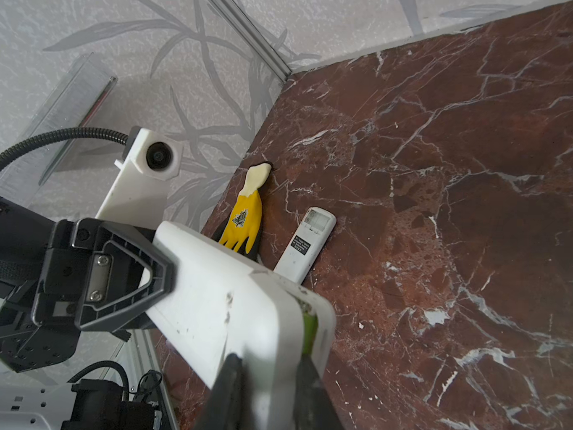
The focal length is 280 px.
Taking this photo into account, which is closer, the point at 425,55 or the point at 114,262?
the point at 114,262

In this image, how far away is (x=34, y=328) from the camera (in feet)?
0.776

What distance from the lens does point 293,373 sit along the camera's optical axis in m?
0.086

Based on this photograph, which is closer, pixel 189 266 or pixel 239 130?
pixel 189 266

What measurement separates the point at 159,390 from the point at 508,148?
634 millimetres

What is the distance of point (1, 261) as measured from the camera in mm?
198

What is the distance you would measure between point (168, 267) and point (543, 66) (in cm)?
42.6

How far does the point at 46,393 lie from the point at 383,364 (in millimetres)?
445

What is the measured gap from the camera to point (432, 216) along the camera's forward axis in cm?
33.6

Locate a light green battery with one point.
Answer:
(309, 334)

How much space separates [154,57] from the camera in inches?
24.77

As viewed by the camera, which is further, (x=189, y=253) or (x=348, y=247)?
(x=348, y=247)

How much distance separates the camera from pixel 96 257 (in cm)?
17.8

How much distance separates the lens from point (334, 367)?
1.089 ft

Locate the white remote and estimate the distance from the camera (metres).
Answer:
[303,248], 0.422 metres

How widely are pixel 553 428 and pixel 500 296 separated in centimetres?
8.6

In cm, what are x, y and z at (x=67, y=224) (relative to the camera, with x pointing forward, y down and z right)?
(18.5, 0.6, -15.2)

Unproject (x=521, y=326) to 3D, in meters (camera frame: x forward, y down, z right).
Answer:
(0.250, 0.084, 0.189)

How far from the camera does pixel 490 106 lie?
13.75 inches
